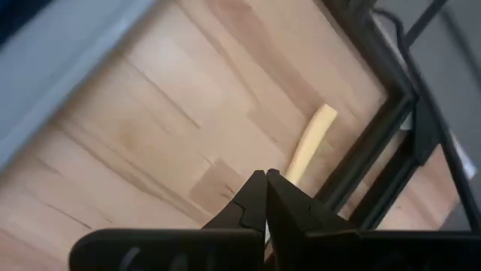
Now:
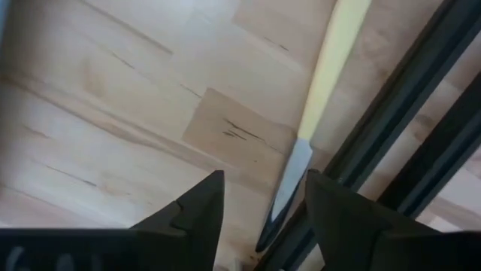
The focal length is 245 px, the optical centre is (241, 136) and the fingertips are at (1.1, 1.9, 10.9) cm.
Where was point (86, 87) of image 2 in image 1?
[122, 140]
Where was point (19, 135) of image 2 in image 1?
[29, 169]
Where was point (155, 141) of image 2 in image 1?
[162, 193]
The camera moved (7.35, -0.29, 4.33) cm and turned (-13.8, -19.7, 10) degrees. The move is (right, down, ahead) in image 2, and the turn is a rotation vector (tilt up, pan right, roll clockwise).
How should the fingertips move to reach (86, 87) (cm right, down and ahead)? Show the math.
In image 1: (122, 140)
Lens distortion: small
Without the rotation = (122, 140) rotated by (13.8, 19.7, -10) degrees = (211, 94)
Parallax in x = 211 − 86 = 125 px
Pixels from centre = 211 − 241 = -30 px
Depth = (focal length × move right − pixels from centre × move ahead) ÷ parallax = (245 × 7.35 − (-30) × 4.33) ÷ 125 = (1800.75 − (-129.9)) ÷ 125 = 1930.65 ÷ 125 = 15.4 cm
Right of the camera = (x − centre x) × depth ÷ focal length = (86 − 241) × 15.4 ÷ 245 = -9.7 cm
Down from the camera = (y − centre y) × depth ÷ focal length = (87 − 136) × 15.4 ÷ 245 = -3.1 cm
From the fingertips = (right, down, depth) − fingertips = (-9.7, -3.1, 15.4) − (1.1, 1.9, 10.9) = (-10.8, -5.0, 4.5) cm
Between the fingers? no
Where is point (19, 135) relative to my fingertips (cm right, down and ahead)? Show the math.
In image 1: (29, 169)
Lens distortion: small
Without the rotation = (29, 169) rotated by (13.8, 19.7, -10) degrees = (150, 132)
Parallax in x = 150 − 19 = 131 px
Pixels from centre = 150 − 241 = -91 px
Depth = (focal length × move right − pixels from centre × move ahead) ÷ parallax = (245 × 7.35 − (-91) × 4.33) ÷ 131 = (1800.75 − (-394.03)) ÷ 131 = 2194.78 ÷ 131 = 16.8 cm
Right of the camera ≈ -15.4 cm
Down from the camera ≈ 0.0 cm
From the fingertips = (right, down, depth) − fingertips = (-15.4, 0.0, 16.8) − (1.1, 1.9, 10.9) = (-16.5, -1.9, 5.9) cm
Between the fingers? no
